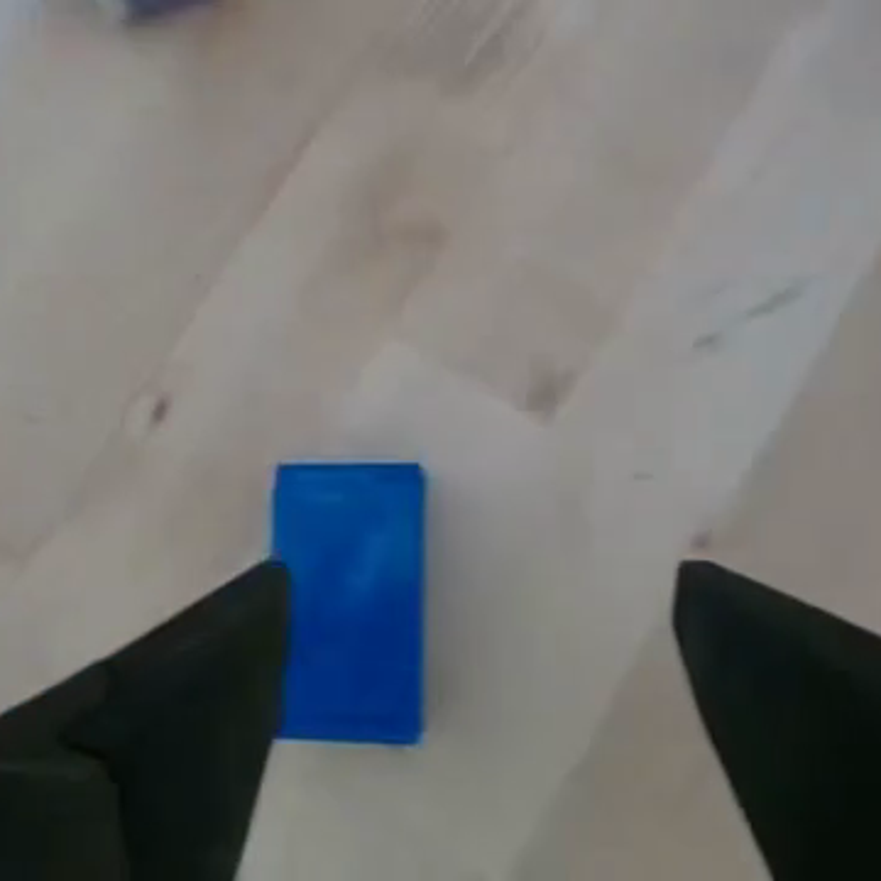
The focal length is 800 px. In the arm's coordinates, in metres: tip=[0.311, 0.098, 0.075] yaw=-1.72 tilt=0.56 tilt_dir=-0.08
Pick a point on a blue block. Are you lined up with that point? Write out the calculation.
Blue block: pixel (346, 600)
Where the gripper would land: (464, 599)
Gap right in the picture ≈ -0.026 m
Gap up in the picture ≈ -0.001 m
Picture right, in the arm's axes = (cos(yaw), sin(yaw)) = (cos(-1.72), sin(-1.72)) = (-0.149, -0.989)
Picture up, in the arm's axes = (-sin(yaw), cos(yaw)) = (0.989, -0.149)
Move = gap right * picture right + gap up * picture up = -0.026 * (-0.149, -0.989) + (-0.001) * (0.989, -0.149) = (0.003, 0.026) m
New position = tip + move = (0.311, 0.098) + (0.003, 0.026) = (0.314, 0.124) m
Length of the move = sqrt(0.003^2 + 0.026^2) = 0.026 m
Lined up (within 0.02 m)? 0.026 >= 0.02, so no
